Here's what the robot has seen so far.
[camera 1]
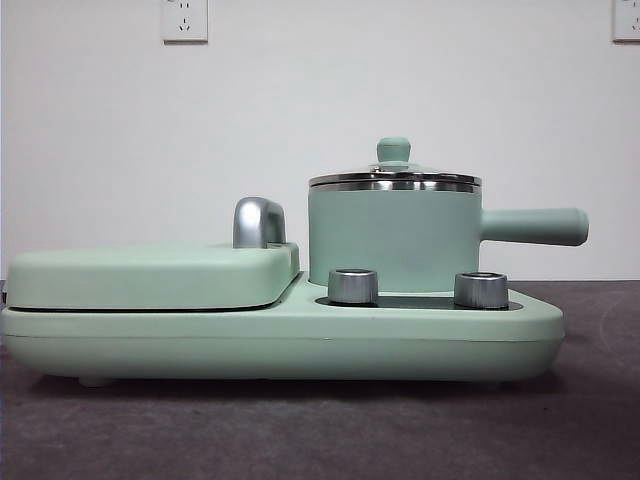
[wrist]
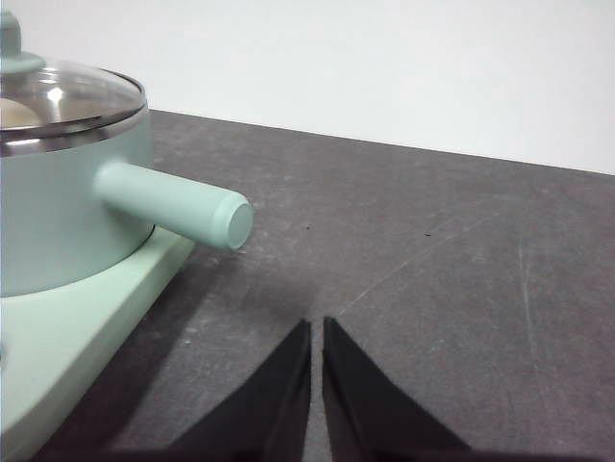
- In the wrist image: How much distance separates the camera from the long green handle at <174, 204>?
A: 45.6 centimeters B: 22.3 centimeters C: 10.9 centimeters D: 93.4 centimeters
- B: 22.3 centimeters
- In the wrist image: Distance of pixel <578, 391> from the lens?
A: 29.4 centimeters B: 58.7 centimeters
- A: 29.4 centimeters
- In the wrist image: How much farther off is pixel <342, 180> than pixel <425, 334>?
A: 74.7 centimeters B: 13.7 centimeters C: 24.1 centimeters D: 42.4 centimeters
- C: 24.1 centimeters
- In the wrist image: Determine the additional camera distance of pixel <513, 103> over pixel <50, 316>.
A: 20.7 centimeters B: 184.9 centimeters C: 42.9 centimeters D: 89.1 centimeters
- C: 42.9 centimeters
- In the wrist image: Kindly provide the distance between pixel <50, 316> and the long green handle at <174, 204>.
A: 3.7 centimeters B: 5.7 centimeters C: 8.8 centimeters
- C: 8.8 centimeters
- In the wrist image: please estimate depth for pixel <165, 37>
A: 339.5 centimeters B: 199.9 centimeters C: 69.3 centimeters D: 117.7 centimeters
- C: 69.3 centimeters
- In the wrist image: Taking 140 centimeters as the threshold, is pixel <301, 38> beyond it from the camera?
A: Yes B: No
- B: No
